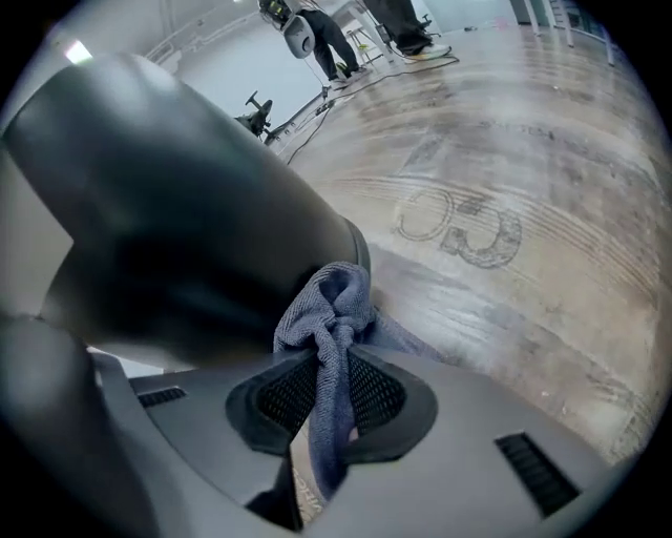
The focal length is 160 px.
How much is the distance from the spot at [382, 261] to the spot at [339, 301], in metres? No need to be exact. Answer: 0.06 metres.
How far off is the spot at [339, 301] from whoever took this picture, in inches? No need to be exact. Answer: 4 inches.
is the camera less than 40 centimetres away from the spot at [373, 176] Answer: Yes.
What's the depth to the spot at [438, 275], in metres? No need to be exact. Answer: 0.11 metres.
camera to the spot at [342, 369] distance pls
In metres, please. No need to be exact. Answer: 0.10 metres.
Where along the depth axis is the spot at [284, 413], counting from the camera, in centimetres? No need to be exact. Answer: 6 centimetres.
